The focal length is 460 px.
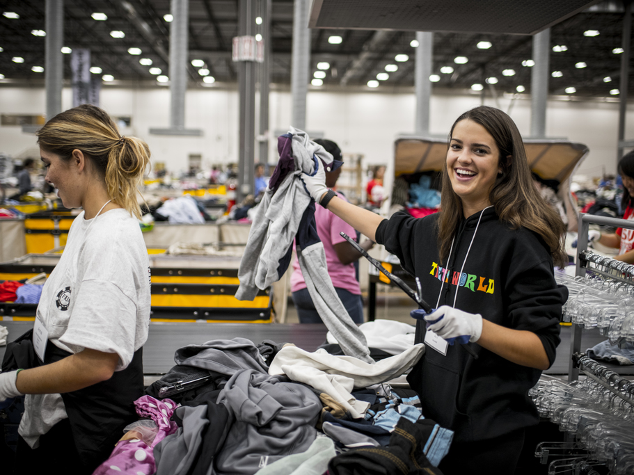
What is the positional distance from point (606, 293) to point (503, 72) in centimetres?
2325

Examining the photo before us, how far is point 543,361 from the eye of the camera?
125cm

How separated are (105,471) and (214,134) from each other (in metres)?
24.6

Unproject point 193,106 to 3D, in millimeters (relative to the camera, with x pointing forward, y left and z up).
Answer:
(24530, 6522, 6924)

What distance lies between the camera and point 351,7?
6.41 feet

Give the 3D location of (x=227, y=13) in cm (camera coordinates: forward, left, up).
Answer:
(1617, 313, 781)

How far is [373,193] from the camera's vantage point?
9.39 metres

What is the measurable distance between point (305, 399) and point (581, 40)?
20742 mm

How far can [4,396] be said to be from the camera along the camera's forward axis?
130 centimetres

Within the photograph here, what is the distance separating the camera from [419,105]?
25.4 feet

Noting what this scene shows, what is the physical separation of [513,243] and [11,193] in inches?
601

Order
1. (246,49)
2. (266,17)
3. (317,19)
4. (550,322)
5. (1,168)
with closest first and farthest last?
1. (550,322)
2. (317,19)
3. (246,49)
4. (266,17)
5. (1,168)

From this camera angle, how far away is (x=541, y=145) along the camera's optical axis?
364 centimetres

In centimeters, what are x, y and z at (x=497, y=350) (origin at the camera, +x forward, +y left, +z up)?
(123, -47, -30)

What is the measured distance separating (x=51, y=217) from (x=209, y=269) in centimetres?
357

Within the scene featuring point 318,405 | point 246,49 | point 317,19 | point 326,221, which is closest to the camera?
point 318,405

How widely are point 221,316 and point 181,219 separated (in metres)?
3.36

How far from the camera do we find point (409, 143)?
3.69 metres

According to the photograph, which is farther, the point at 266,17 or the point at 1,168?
the point at 1,168

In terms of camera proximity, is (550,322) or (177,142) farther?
(177,142)

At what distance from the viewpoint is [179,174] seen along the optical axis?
21.6 metres

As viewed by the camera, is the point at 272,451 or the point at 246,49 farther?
the point at 246,49

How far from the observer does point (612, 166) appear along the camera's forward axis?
1006 inches
